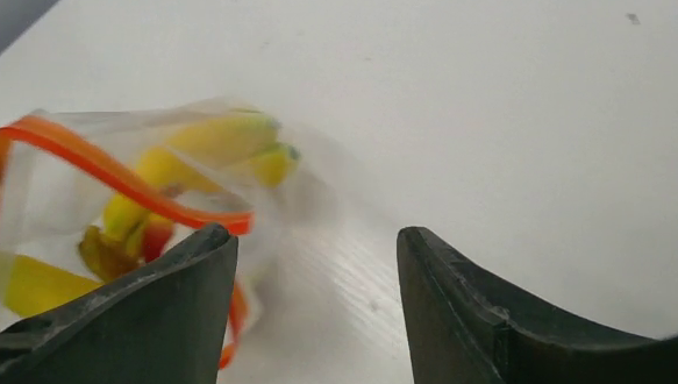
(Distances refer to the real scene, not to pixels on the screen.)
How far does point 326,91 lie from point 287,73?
4.4cm

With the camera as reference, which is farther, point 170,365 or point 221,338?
point 221,338

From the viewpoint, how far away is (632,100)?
396 mm

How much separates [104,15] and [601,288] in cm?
55.2

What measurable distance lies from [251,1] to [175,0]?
3.61 inches

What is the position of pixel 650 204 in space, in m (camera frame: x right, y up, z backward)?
(0.223, -0.008, -0.365)

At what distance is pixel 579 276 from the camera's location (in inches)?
13.98

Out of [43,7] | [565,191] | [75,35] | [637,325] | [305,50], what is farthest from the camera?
[43,7]

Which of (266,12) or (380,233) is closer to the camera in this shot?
(380,233)

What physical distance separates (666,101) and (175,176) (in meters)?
0.378

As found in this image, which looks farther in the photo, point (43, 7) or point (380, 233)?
point (43, 7)

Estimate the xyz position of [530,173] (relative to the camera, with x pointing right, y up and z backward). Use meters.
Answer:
(0.147, 0.014, -0.389)

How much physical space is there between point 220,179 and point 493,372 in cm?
31.3

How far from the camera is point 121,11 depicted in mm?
541

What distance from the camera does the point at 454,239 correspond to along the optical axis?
38.2 centimetres

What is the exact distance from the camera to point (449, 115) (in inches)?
16.56

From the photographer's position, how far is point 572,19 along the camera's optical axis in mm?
433

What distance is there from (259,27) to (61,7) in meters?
0.260

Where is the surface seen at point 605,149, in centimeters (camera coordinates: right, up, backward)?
(20.3, 3.3, -38.6)

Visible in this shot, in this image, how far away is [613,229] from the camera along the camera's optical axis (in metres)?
0.363

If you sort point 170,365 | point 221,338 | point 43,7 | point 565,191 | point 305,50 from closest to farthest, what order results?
point 170,365 < point 221,338 < point 565,191 < point 305,50 < point 43,7

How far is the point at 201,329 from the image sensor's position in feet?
0.368

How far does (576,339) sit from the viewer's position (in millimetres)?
66
